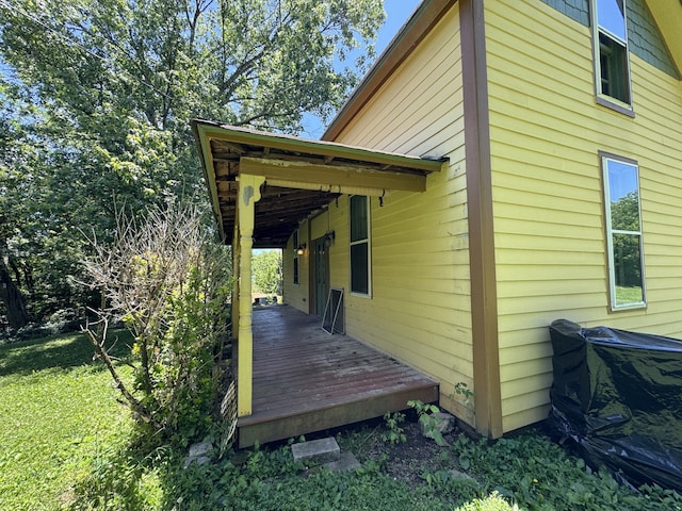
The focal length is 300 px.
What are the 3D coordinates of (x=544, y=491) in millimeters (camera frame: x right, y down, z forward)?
(1460, 1697, 2137)

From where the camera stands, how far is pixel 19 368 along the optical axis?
5.56 meters

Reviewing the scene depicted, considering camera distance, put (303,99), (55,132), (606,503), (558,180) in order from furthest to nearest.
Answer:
1. (303,99)
2. (55,132)
3. (558,180)
4. (606,503)

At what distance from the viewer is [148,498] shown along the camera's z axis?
6.99 ft

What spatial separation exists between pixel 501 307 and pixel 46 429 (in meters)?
4.93

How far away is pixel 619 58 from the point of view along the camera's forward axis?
404 centimetres

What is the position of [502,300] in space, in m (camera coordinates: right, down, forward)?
(1.49, 0.42, 2.75)

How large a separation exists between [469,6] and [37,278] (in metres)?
14.4

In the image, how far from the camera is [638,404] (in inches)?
86.3

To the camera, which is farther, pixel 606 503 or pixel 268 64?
pixel 268 64

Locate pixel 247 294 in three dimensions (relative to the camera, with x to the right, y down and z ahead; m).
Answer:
(-0.85, 0.35, 2.70)

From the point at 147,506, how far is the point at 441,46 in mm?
5003

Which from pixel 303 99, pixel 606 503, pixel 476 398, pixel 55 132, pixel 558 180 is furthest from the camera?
pixel 303 99

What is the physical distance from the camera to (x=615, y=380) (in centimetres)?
230

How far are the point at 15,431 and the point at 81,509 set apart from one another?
2093mm

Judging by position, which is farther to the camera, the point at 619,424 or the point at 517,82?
the point at 517,82

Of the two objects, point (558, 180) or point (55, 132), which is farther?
point (55, 132)

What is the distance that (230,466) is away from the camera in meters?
2.43

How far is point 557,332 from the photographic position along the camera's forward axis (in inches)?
109

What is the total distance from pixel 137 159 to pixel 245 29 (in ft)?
25.1

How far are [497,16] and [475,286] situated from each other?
270cm

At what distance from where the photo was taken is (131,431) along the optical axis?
9.89 ft

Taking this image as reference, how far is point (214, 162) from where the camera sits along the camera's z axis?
2.88 m
